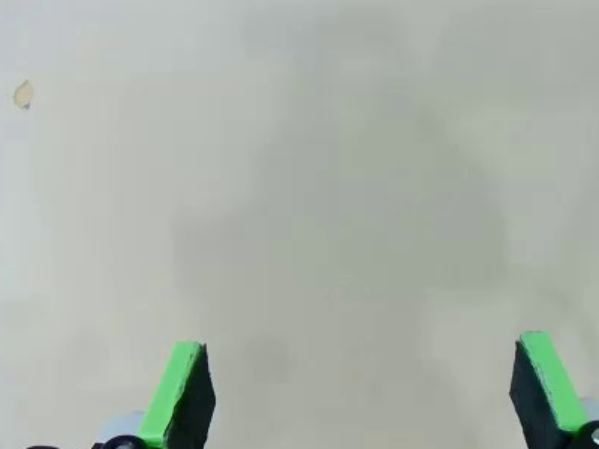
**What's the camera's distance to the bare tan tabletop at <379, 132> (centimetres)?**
It's about 25.8 centimetres away.

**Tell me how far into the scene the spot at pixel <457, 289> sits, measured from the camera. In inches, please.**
The depth is 9.6 inches.

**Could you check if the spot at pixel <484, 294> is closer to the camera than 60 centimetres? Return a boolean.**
true

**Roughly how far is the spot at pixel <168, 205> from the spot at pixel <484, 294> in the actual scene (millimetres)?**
That's roughly 164 millimetres.

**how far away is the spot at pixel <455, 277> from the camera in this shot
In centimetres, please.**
That's 24.5 centimetres.

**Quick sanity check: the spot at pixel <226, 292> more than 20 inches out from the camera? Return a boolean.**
false

